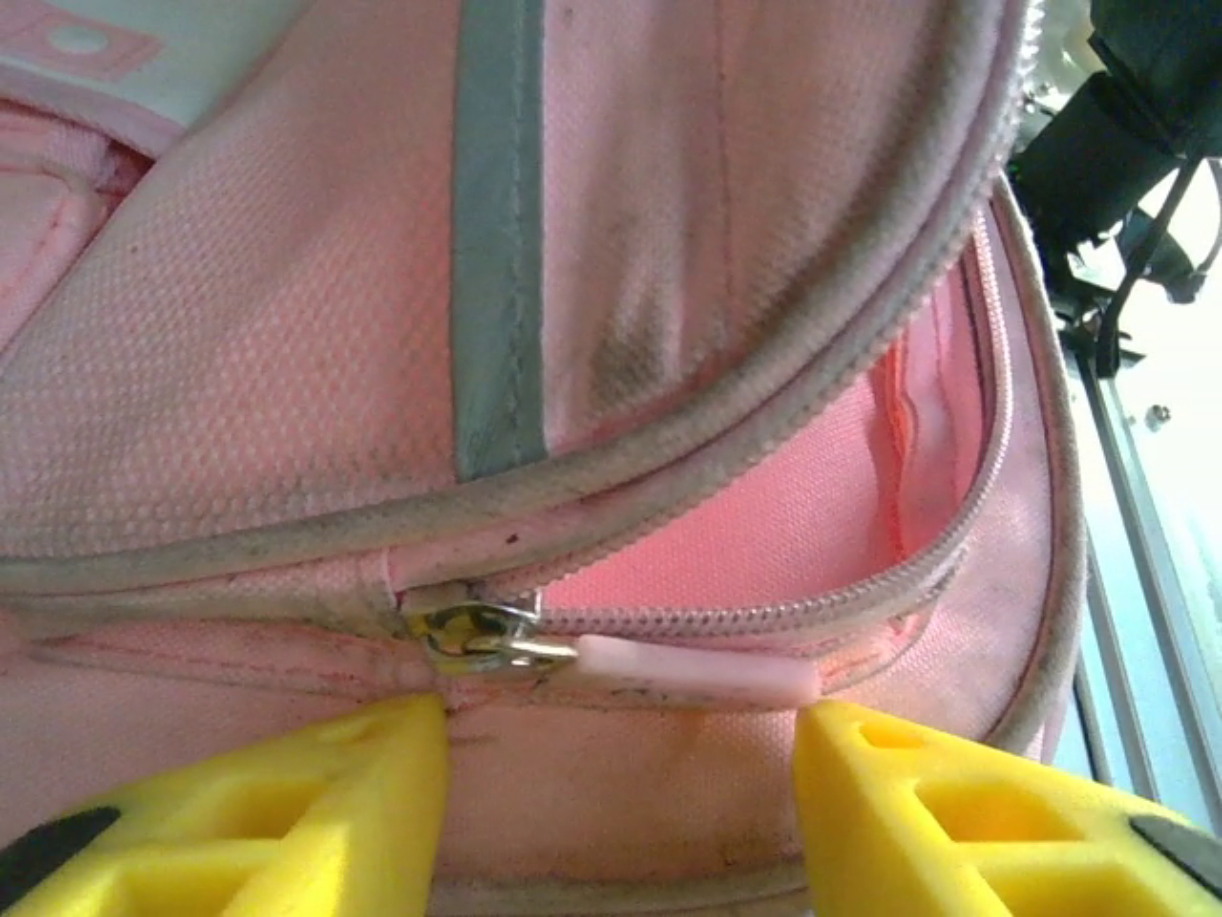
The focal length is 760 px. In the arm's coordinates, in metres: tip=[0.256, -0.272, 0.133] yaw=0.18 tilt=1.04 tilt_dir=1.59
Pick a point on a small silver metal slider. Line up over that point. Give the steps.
Small silver metal slider: pixel (468, 631)
Spot straight below the gripper: (618, 737)
Offset right in the picture ≈ -0.020 m
Offset up in the picture ≈ 0.006 m
Picture right, in the arm's axes = (cos(yaw), sin(yaw)) = (cos(0.18), sin(0.18)) = (0.984, 0.179)
Picture up, in the arm's axes = (-sin(yaw), cos(yaw)) = (-0.179, 0.984)
Move = offset right * picture right + offset up * picture up = -0.020 * (0.984, 0.179) + 0.006 * (-0.179, 0.984) = (-0.021, 0.002) m
Target = tip + move = (0.256, -0.272) + (-0.021, 0.002) = (0.235, -0.270) m
Length of the move = sqrt((-0.021)^2 + 0.002^2) = 0.021 m
Lined up already (within 0.02 m)? 0.021 >= 0.02, so no
